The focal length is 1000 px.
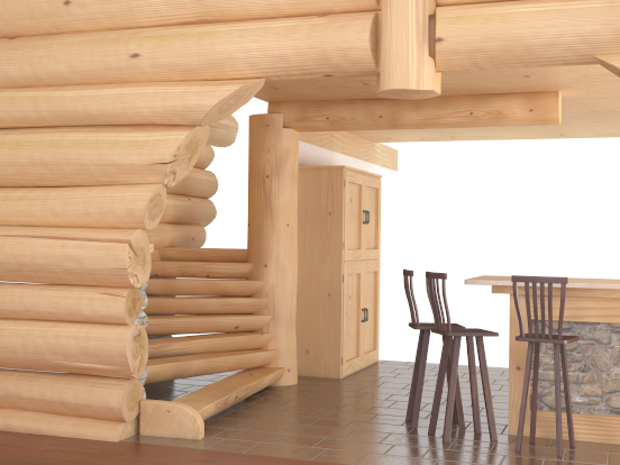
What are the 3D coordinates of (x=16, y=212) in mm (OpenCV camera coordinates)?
(-2391, -160, 7935)

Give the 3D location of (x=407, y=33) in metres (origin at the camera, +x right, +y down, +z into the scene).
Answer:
(0.65, -1.35, 6.82)

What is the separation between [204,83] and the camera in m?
7.43

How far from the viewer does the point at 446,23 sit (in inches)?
269

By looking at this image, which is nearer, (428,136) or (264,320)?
(264,320)

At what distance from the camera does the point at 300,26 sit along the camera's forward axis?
7.16 metres

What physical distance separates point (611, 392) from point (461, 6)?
3.35 metres

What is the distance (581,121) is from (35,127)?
7079 mm

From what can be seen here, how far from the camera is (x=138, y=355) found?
7.62 m

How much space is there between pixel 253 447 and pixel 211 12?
10.7 ft

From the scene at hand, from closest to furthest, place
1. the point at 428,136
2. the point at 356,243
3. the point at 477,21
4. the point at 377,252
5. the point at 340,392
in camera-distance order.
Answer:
the point at 477,21, the point at 340,392, the point at 356,243, the point at 377,252, the point at 428,136

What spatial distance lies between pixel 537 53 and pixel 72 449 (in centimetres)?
427

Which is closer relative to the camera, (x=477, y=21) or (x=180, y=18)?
(x=477, y=21)

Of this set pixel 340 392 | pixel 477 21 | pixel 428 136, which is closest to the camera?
pixel 477 21

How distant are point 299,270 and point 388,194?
503 centimetres

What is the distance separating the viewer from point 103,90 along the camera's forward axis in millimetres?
7646

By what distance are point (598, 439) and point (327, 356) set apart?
385 cm

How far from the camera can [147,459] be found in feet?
22.7

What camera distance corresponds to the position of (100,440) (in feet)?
24.6

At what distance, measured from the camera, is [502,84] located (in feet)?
31.2

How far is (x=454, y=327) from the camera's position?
845 centimetres

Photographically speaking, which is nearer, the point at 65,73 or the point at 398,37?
the point at 398,37

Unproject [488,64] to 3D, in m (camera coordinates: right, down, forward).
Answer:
(1.19, -1.14, 6.88)
